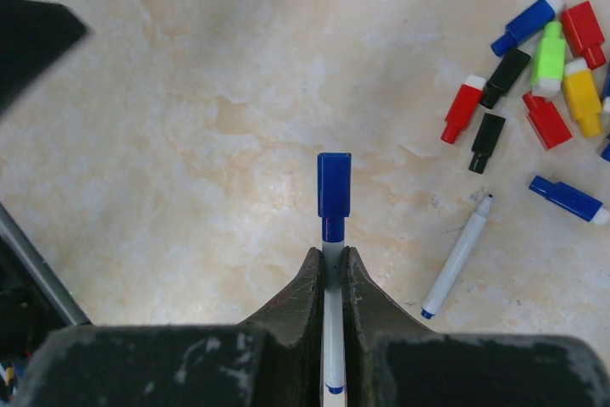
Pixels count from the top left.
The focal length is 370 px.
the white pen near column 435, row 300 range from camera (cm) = 22.5
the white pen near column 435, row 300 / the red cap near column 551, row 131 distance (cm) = 11.7
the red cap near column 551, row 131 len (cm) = 3.3
